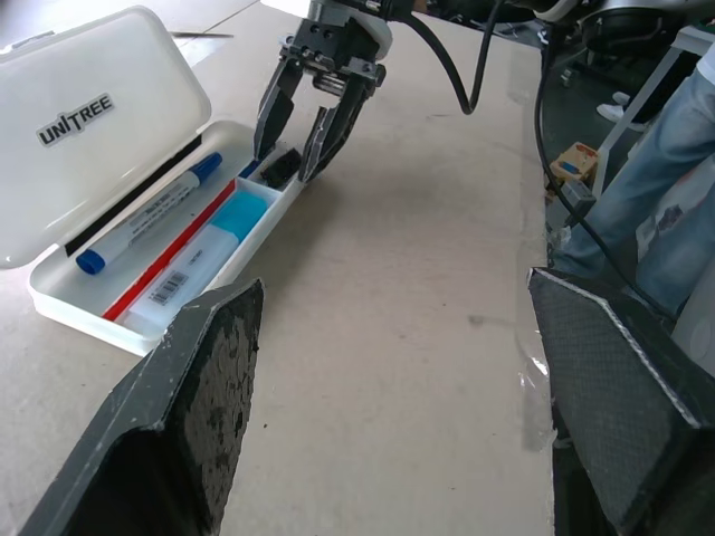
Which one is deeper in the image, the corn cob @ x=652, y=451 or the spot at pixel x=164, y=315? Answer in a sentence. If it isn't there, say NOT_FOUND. NOT_FOUND
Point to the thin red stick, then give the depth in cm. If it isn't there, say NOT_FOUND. x=162, y=261, 25.1 cm
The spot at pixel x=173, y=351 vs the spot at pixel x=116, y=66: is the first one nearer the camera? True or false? true
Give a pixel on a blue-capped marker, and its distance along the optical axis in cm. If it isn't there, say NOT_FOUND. x=146, y=223, 26.8 cm
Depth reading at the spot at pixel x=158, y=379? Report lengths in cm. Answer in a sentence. The range from the camera to the spot at pixel x=158, y=379 is 6.2 cm.
